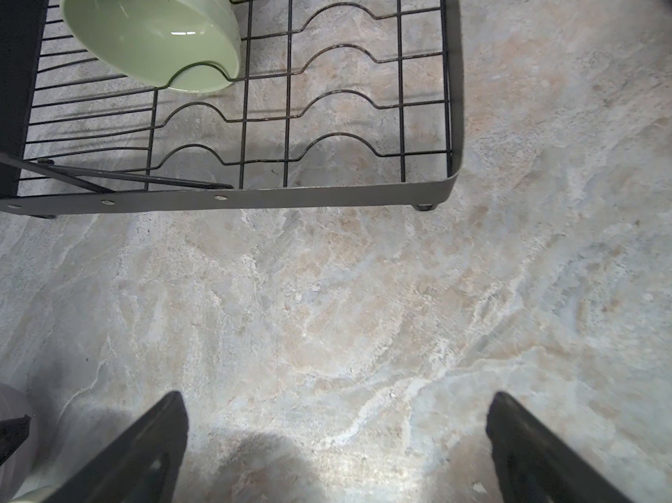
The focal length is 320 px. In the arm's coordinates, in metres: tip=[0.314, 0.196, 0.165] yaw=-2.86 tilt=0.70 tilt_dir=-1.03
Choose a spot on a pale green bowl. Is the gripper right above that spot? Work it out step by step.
Pale green bowl: pixel (150, 28)
Where the gripper would land: (385, 345)
Offset right in the image ≈ -0.182 m
Offset up in the image ≈ 0.235 m
Image right, in the arm's axes = (cos(yaw), sin(yaw)) = (cos(-2.86), sin(-2.86)) = (-0.961, -0.278)
Image up, in the arm's axes = (-sin(yaw), cos(yaw)) = (0.278, -0.961)
Move = offset right × image right + offset up × image up = -0.182 × (-0.961, -0.278) + 0.235 × (0.278, -0.961) = (0.240, -0.175) m
New position = tip + move = (0.314, 0.196) + (0.240, -0.175) = (0.554, 0.021) m
Distance to move = √(0.240² + (-0.175)²) = 0.297 m
Lined up (within 0.02 m)? 0.297 ≥ 0.02, so no
